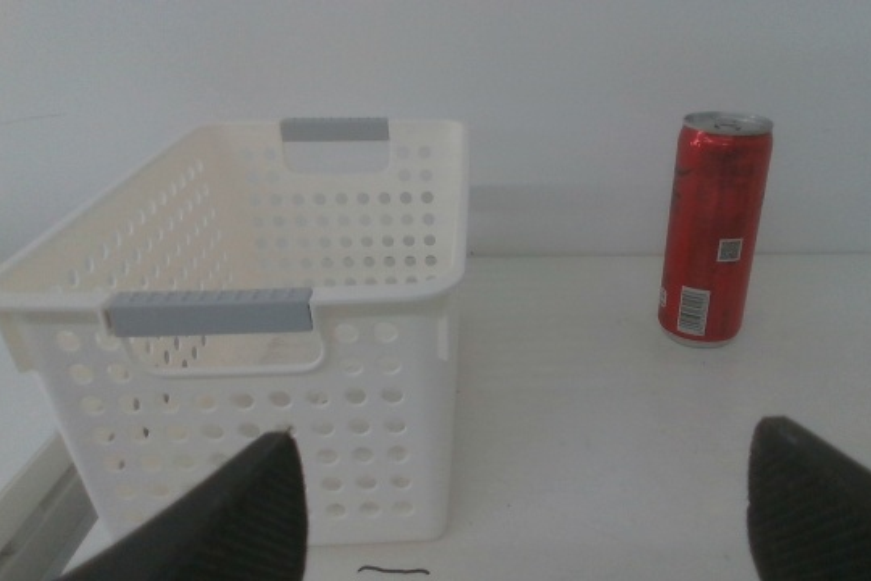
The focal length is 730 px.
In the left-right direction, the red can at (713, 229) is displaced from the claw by 4.9 in right.
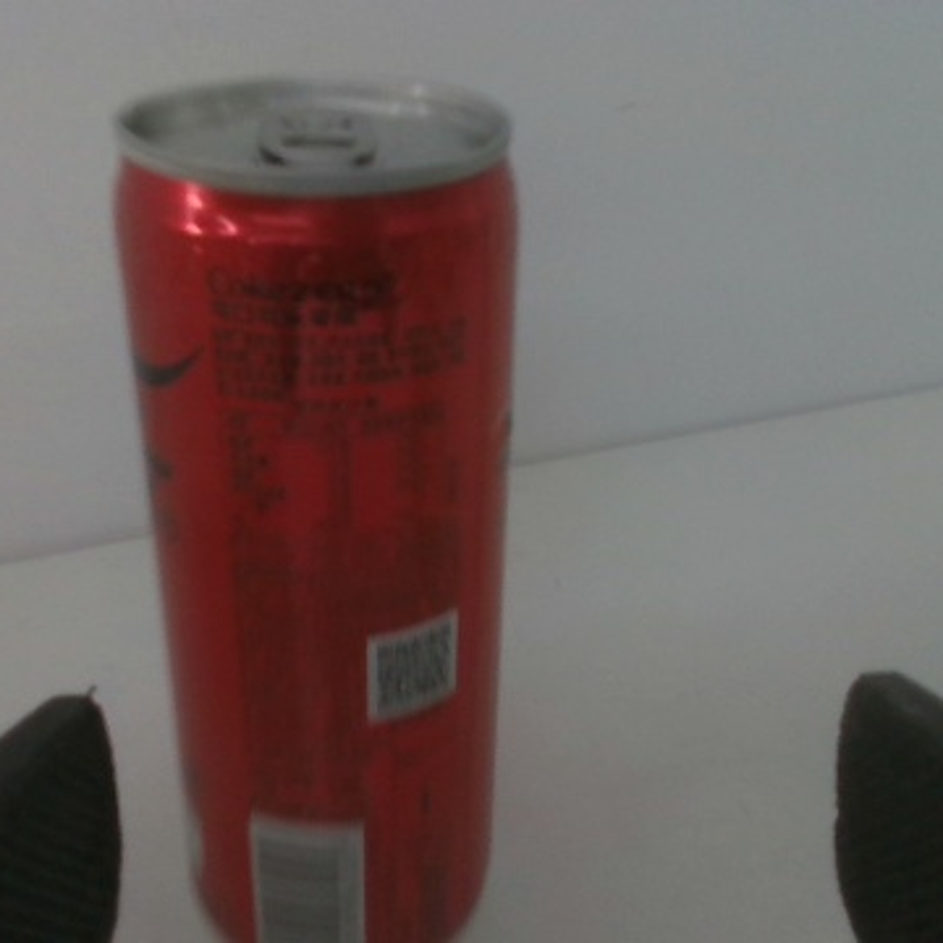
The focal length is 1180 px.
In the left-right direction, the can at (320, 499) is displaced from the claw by 0.8 in left.
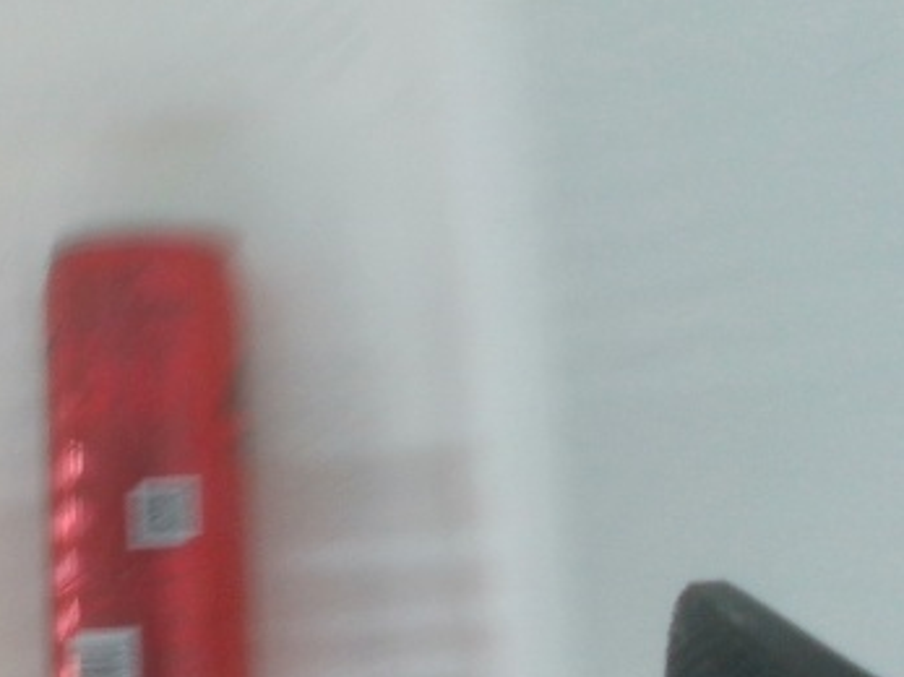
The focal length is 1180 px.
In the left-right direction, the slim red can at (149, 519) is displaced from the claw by 1.2 in left.
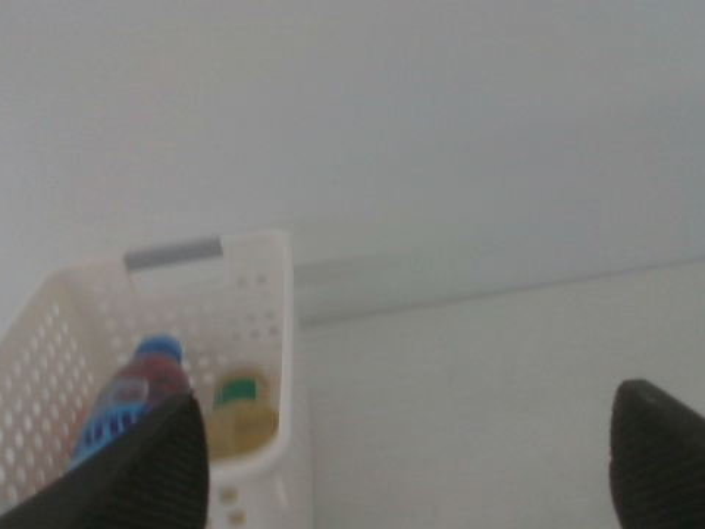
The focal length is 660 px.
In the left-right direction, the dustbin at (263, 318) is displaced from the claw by 4.1 in left.
